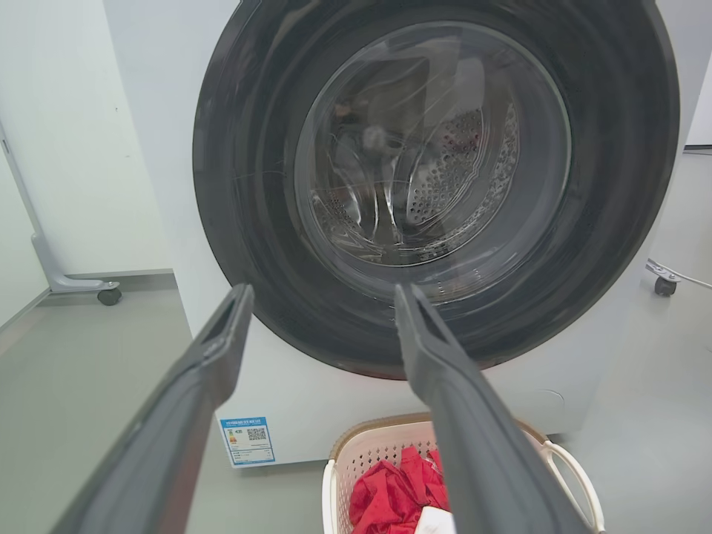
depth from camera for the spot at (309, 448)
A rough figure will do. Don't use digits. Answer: fifty-seven centimetres
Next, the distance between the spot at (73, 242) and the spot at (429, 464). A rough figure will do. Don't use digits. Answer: one hundred sixteen centimetres
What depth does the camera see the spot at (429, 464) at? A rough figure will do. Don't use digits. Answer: fifty centimetres
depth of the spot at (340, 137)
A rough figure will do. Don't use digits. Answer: thirty-nine centimetres
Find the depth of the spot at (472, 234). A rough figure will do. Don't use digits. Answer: forty-seven centimetres
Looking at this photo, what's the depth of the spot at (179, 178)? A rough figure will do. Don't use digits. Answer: thirty-seven centimetres
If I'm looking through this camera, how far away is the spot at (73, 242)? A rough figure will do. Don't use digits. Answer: one hundred three centimetres
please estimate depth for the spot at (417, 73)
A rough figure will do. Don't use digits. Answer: thirty-six centimetres
